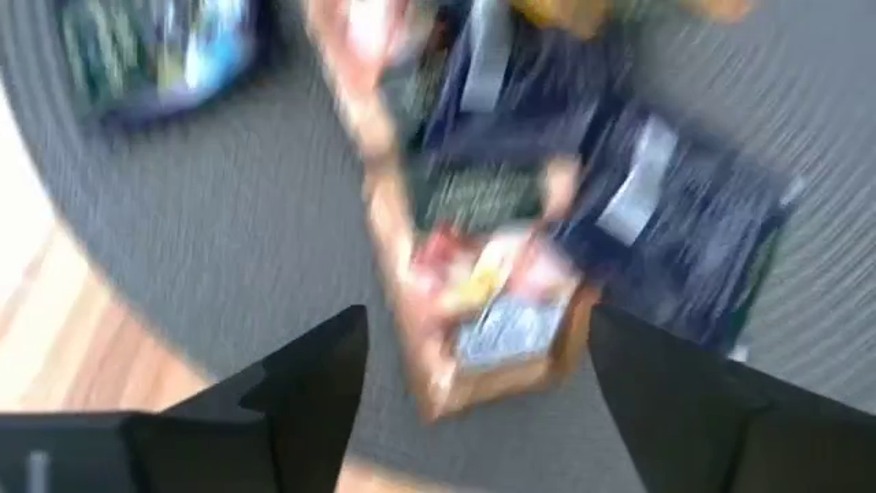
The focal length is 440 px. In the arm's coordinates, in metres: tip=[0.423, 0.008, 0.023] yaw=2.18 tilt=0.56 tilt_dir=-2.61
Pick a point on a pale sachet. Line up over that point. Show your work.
Pale sachet: at (494, 322)
Spot straight below the gripper: (474, 330)
Gap right in the picture ≈ 0.005 m
Gap up in the picture ≈ 0.002 m
Picture right, in the arm's axes = (cos(yaw), sin(yaw)) = (cos(2.18), sin(2.18)) = (-0.572, 0.820)
Picture up, in the arm's axes = (-sin(yaw), cos(yaw)) = (-0.820, -0.572)
Move = gap right × picture right + gap up × picture up = 0.005 × (-0.572, 0.820) + 0.002 × (-0.820, -0.572) = (-0.004, 0.003) m
Target = tip + move = (0.423, 0.008) + (-0.004, 0.003) = (0.419, 0.011) m
Length of the move = √((-0.004)² + 0.003²) = 0.005 m
Lined up before the move (within 0.02 m)? 0.005 < 0.02, so yes
